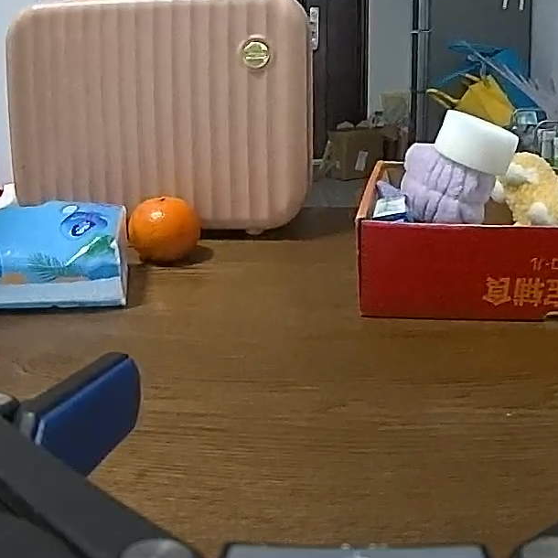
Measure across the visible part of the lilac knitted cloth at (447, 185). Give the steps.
Actual span ≈ 7.0 cm
Edges: (403, 180), (491, 190)
Span in pixels = √((491 - 403)² + (190 - 180)²) = 89 px
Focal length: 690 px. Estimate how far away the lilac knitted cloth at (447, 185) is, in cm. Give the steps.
Distance = focal length × actual span / span in pixels = 690 × 7.0 / 89 = 54.3 cm
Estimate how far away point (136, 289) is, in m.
0.515
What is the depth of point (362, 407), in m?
0.357
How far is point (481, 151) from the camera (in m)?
0.496
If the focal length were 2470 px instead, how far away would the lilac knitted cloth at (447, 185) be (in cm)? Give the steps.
Distance = focal length × actual span / span in pixels = 2470 × 7.0 / 89 = 194.3 cm
